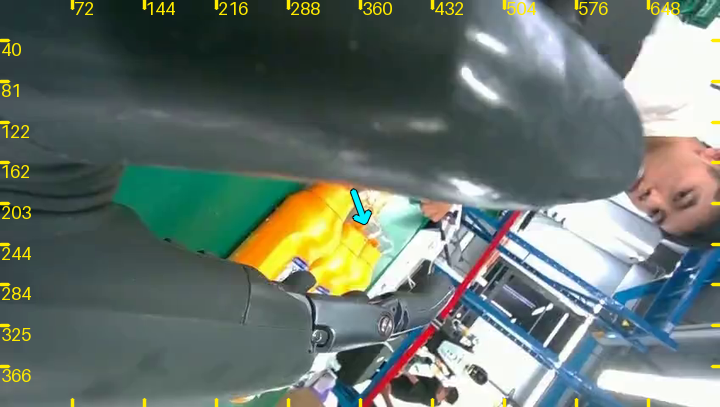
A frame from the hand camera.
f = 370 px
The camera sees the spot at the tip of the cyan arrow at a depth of 51.8 centimetres.
